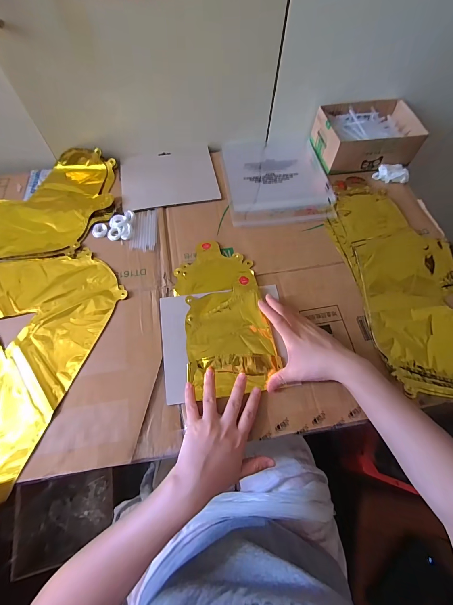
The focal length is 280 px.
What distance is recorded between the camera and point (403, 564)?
1.906ft

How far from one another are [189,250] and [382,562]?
76.7 centimetres

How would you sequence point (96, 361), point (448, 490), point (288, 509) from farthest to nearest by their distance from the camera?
point (288, 509)
point (96, 361)
point (448, 490)

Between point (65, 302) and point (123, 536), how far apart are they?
13.00 inches

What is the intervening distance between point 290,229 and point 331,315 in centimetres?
17.8

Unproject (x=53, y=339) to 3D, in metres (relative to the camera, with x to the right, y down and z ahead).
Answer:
(-0.264, 0.057, 0.414)

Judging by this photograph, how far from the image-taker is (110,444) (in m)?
0.35

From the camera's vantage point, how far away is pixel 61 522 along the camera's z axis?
73.8 cm

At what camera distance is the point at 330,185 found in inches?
22.56

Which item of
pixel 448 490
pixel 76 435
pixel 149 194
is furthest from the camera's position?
pixel 149 194

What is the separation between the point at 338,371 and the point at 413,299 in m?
0.22

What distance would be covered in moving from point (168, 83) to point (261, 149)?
9.87 inches

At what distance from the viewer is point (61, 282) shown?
462mm

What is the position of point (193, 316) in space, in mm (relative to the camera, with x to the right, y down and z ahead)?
(-52, 22, 435)

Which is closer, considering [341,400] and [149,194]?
[341,400]

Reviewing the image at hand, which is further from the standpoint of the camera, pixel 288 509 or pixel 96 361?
pixel 288 509

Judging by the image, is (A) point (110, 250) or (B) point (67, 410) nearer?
(B) point (67, 410)

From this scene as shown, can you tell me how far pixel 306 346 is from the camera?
0.37 metres

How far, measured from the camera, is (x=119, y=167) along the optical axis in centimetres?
58.9

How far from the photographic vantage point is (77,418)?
0.37 meters

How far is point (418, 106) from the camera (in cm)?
67.7

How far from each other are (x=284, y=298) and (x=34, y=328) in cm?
39.7

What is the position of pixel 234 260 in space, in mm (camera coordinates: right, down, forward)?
(15, -73, 483)
